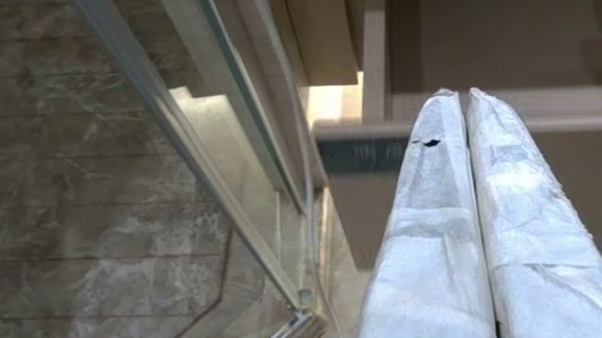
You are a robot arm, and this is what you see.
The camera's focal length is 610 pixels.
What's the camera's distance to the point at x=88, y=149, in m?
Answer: 0.908 meters
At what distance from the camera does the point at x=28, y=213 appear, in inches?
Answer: 34.2 inches
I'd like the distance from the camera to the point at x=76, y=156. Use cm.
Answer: 90.4 centimeters
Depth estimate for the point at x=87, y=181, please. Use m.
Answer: 0.882 meters
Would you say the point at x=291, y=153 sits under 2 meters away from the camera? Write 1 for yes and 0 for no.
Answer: 1
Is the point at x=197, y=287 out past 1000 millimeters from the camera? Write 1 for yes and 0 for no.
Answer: 0
